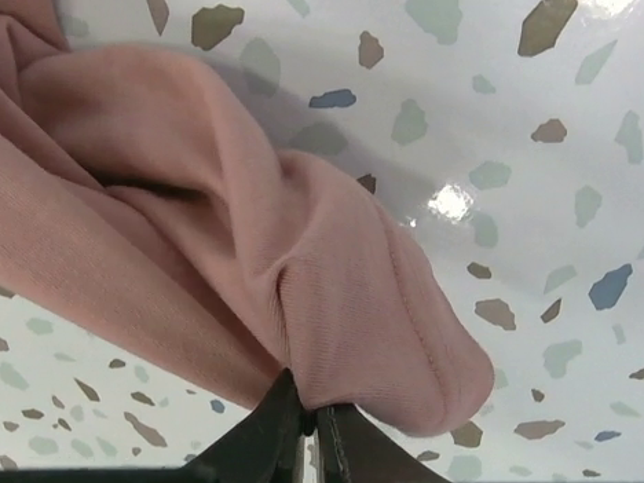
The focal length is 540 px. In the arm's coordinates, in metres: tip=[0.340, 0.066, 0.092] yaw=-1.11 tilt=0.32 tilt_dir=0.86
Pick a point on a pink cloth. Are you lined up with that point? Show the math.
Pink cloth: pixel (105, 182)
Where the gripper would land: (337, 242)
Offset right in the picture ~ -0.084 m
Offset up in the picture ~ 0.029 m
Picture right, in the arm's axes = (cos(yaw), sin(yaw)) = (cos(-1.11), sin(-1.11)) = (0.445, -0.896)
Picture up, in the arm's axes = (-sin(yaw), cos(yaw)) = (0.896, 0.445)
Move = offset right * picture right + offset up * picture up = -0.084 * (0.445, -0.896) + 0.029 * (0.896, 0.445) = (-0.011, 0.088) m
Target = tip + move = (0.340, 0.066) + (-0.011, 0.088) = (0.329, 0.154) m
Distance to move = sqrt((-0.011)**2 + 0.088**2) = 0.089 m
Lined up (within 0.02 m)? 0.089 >= 0.02, so no
